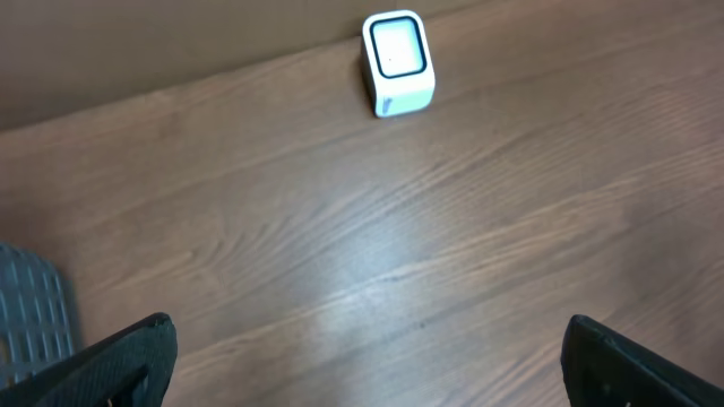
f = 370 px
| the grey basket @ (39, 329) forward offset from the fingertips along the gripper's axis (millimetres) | 191 |
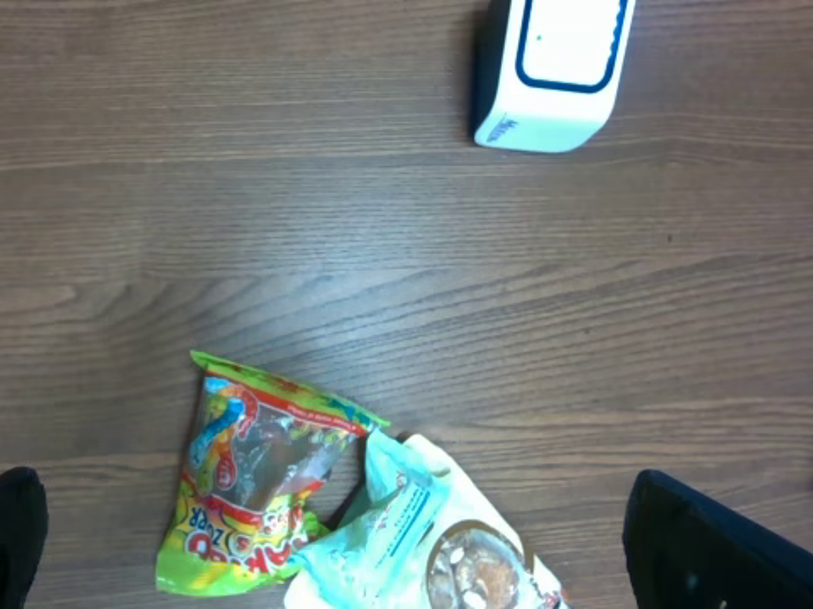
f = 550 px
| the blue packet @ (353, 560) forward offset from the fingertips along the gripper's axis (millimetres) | 167 |
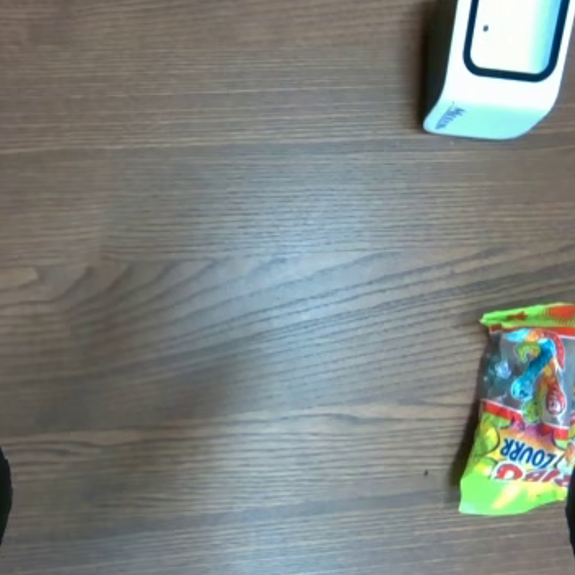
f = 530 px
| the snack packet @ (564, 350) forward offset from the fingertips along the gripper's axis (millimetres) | 277 |
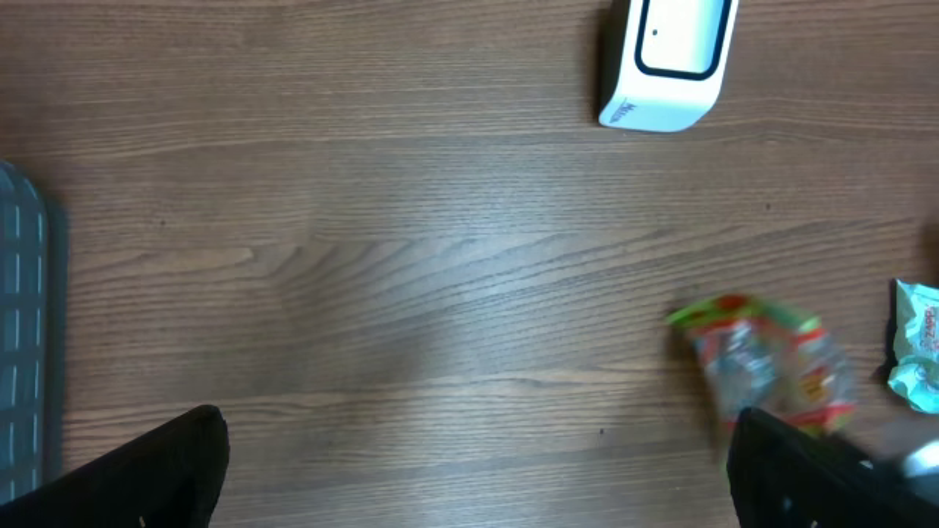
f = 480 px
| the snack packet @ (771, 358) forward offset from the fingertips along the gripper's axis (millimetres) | 215 |
